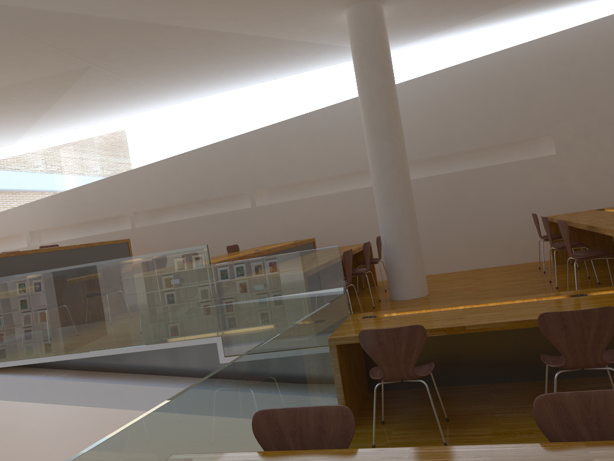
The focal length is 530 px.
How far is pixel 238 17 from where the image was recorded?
5868 mm

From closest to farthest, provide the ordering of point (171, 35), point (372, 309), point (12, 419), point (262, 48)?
1. point (372, 309)
2. point (171, 35)
3. point (262, 48)
4. point (12, 419)

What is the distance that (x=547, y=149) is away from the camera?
7250mm

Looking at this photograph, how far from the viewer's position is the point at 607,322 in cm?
271

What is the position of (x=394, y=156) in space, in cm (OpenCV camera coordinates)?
(95, -80, 577)

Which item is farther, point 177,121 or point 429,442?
point 177,121

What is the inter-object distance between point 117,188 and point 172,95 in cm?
195

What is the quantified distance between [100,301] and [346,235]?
4.08 metres

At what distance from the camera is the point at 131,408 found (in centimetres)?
456

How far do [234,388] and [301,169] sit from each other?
5.83 metres

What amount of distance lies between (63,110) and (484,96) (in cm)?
621

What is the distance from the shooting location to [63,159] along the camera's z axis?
9388mm

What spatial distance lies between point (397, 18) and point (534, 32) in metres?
2.11

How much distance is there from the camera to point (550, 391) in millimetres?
3527

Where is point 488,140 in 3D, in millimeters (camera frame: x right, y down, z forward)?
(2483, -1231, 7255)

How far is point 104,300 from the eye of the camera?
181 inches

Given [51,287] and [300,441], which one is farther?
[51,287]

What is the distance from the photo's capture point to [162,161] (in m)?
8.69

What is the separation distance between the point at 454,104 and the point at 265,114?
9.31 ft

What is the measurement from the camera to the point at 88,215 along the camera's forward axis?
9.16 metres

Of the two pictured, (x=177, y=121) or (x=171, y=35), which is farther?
(x=177, y=121)

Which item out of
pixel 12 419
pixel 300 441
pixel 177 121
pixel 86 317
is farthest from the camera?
pixel 12 419

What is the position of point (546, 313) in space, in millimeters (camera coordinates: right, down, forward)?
(1252, 434, 2780)
